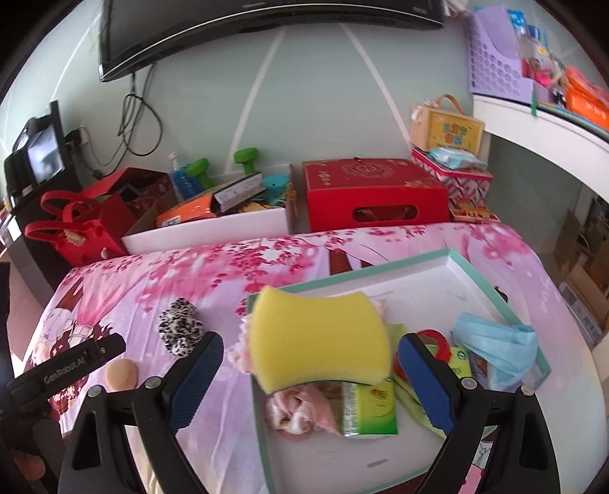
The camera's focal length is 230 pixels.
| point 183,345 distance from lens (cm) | 22.6 |
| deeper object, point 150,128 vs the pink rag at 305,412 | point 150,128 |
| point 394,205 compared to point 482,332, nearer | point 482,332 |
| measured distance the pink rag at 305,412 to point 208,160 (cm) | 71.5 |
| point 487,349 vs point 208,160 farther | point 208,160 |
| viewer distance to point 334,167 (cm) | 56.8 |
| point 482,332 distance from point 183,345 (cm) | 30.6 |
